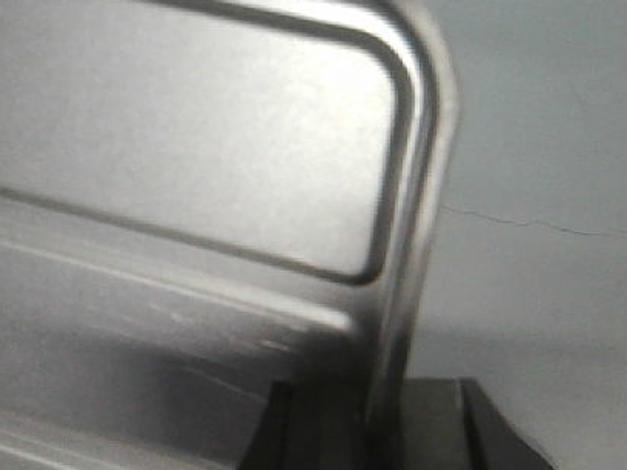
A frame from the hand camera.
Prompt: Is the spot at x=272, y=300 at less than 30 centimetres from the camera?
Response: Yep

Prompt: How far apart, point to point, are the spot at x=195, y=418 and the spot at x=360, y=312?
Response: 4.4 centimetres

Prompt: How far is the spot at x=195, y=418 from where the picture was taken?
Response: 14.5 centimetres

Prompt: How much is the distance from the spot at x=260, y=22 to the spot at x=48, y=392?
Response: 9.1 centimetres

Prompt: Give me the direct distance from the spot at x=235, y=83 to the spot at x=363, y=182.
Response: 2.8 centimetres

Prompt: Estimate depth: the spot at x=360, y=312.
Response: 12.2 centimetres

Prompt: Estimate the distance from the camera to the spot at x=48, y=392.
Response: 16.1 centimetres

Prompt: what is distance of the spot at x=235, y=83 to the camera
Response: 12.6 centimetres

